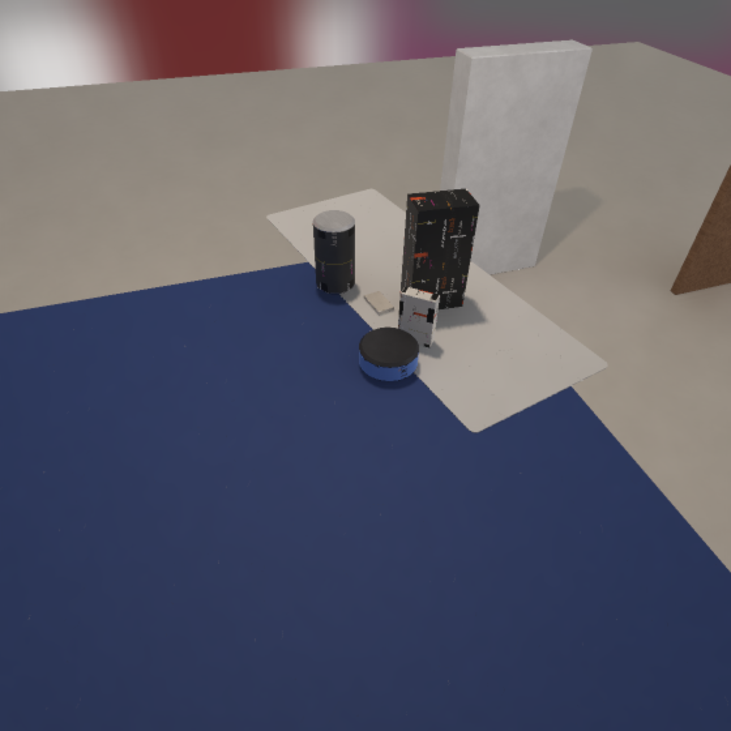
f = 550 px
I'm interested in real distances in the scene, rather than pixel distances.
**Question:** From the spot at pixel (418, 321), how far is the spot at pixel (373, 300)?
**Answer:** 4.8 inches

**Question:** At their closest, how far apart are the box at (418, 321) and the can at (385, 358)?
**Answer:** 0.5 inches

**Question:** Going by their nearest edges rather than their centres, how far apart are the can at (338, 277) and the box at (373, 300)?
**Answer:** 1.2 inches

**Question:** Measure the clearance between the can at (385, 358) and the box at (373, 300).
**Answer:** 2.7 inches

